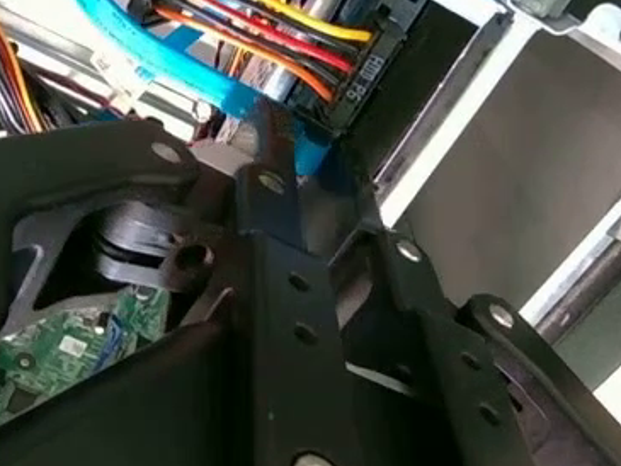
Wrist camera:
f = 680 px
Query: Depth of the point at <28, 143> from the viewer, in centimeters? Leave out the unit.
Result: 9.4
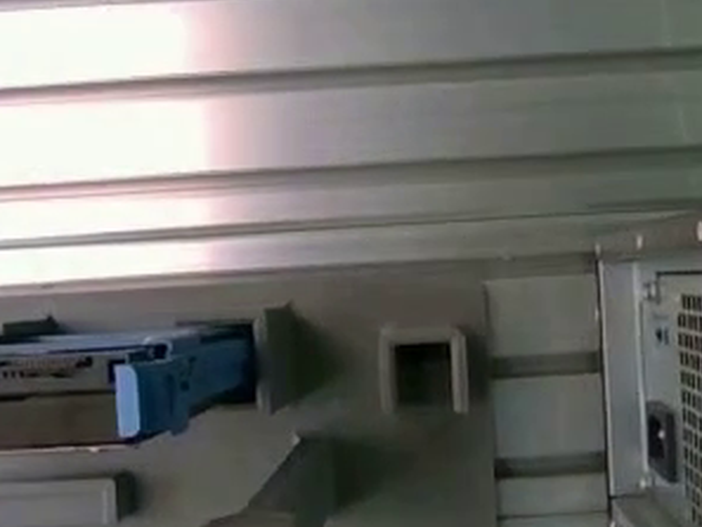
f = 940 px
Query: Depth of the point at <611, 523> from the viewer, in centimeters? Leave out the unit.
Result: 36.2
